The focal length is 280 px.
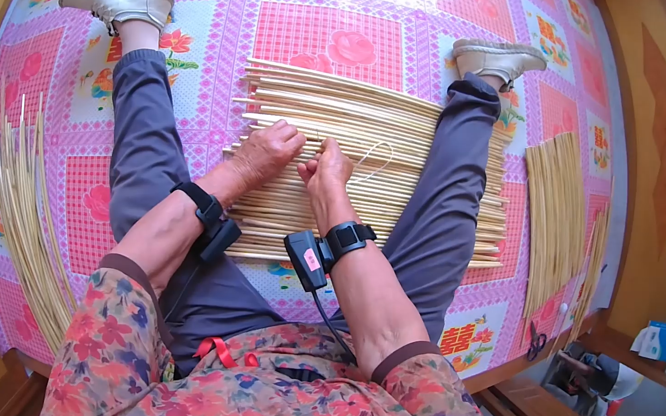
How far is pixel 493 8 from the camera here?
540 millimetres

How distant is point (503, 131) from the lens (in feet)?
1.887

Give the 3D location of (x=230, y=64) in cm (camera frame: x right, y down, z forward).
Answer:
(-17.7, -25.1, 42.6)

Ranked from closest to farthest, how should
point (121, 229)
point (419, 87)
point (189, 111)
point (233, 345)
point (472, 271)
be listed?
point (121, 229), point (233, 345), point (189, 111), point (419, 87), point (472, 271)

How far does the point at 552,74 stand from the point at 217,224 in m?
1.021

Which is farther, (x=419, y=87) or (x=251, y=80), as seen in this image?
(x=419, y=87)

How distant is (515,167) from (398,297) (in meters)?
0.541

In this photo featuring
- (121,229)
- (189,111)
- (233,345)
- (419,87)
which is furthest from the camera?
(419,87)

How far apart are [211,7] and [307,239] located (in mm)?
463

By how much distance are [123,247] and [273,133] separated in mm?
257

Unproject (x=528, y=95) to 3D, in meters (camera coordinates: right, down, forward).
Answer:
(0.553, -0.303, 0.599)

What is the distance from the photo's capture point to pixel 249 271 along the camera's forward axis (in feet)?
1.575

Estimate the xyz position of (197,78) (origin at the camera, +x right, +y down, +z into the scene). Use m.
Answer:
(-0.235, -0.226, 0.415)

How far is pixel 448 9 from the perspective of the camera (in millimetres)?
504

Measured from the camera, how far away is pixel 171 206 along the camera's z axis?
283 millimetres

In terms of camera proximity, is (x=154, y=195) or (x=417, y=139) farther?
(x=417, y=139)

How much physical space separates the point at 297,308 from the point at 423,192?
0.313 meters

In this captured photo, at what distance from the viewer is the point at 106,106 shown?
38.0 centimetres

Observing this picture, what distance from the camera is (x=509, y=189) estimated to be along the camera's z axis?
599 millimetres

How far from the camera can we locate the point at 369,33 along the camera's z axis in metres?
0.474

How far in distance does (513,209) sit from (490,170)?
0.144 meters

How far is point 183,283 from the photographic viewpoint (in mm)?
345

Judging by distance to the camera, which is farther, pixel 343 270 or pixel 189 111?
pixel 189 111
